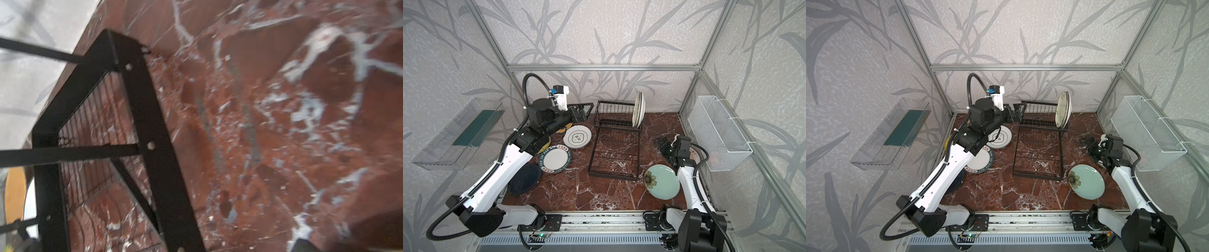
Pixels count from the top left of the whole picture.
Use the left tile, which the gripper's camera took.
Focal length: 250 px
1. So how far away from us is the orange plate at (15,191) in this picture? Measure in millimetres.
About 624 mm
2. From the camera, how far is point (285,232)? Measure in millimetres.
About 234 mm
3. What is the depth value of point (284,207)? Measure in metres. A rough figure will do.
About 0.23 m
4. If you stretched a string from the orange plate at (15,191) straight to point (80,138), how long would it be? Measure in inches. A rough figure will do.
About 14 in
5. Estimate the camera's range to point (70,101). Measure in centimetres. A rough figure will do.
About 40 cm
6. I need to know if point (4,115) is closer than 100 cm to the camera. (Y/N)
Y
